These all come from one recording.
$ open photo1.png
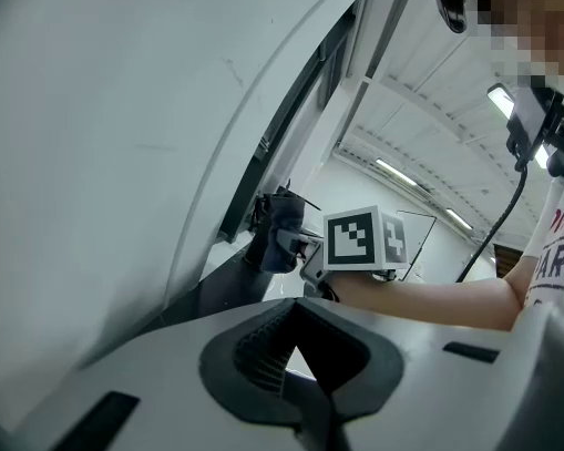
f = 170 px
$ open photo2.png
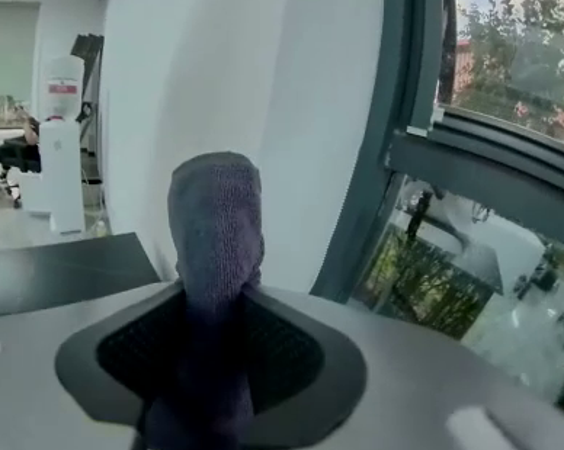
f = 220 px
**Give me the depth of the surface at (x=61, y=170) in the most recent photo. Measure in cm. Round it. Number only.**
97

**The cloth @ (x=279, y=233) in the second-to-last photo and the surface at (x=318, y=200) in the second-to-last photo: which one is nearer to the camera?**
cloth @ (x=279, y=233) in the second-to-last photo

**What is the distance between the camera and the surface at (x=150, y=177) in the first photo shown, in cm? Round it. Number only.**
12

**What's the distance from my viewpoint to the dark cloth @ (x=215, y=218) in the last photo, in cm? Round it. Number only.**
8

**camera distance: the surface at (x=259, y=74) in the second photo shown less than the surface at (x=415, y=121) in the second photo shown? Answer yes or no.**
Yes

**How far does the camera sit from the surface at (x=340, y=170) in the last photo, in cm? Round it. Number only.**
34

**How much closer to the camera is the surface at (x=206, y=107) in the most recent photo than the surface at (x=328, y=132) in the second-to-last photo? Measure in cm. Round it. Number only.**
146

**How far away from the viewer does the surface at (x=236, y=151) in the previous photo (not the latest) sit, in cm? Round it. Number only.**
22

